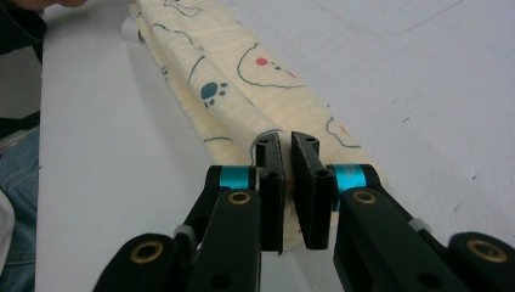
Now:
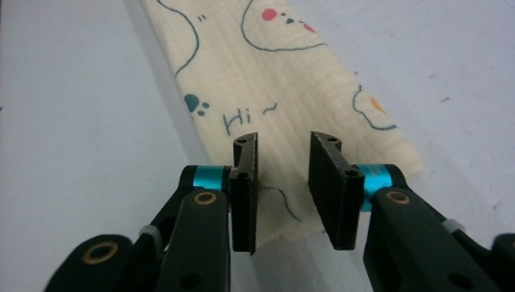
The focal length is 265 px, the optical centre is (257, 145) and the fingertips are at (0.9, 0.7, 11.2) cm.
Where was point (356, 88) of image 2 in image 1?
[328, 117]
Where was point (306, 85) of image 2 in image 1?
[289, 112]
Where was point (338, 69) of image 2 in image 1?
[314, 103]
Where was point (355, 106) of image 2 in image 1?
[328, 129]
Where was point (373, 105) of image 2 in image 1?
[342, 130]
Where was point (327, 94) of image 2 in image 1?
[306, 119]
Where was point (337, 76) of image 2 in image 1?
[313, 107]
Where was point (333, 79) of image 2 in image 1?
[311, 110]
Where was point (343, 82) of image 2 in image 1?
[318, 112]
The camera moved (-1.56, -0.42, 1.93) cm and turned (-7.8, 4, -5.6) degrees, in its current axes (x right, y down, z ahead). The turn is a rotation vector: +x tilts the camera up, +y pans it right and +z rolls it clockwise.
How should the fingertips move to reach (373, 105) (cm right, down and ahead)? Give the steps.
In image 1: (342, 130)
Lens distortion: small
Without the rotation = (342, 130) rotated by (7.8, -4, 5.6) degrees = (326, 102)
Disparity in x = 326 - 373 = -47 px
Pixels from centre = 326 - 257 = 69 px
Depth = (focal length * move right - pixels from centre * move ahead) / disparity = (265 * (-1.56) - 69 * 1.93) / (-47) = (-413.4 - 133.17) / (-47) = -546.57 / (-47) = 11.6 cm
Right of the camera = (x - centre x) * depth / focal length = (373 - 257) * 11.6 / 265 = 5.1 cm
Down from the camera = (y - centre y) * depth / focal length = (105 - 145) * 11.6 / 265 = -1.8 cm
From the fingertips = (right, down, depth) - fingertips = (5.1, -1.8, 11.6) - (0.9, 0.7, 11.2) = (4.2, -2.5, 0.4) cm
Between the fingers? no
